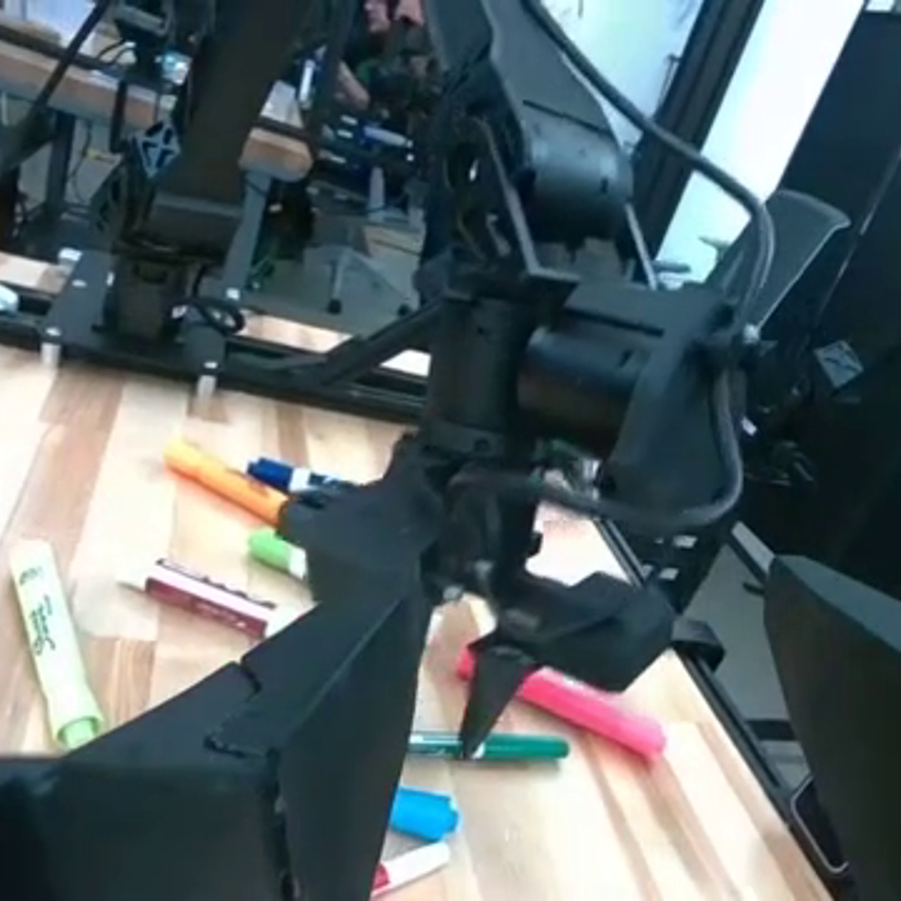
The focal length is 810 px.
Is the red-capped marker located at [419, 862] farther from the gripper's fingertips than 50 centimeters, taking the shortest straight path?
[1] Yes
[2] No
2
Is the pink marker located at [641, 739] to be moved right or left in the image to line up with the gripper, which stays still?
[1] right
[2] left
2
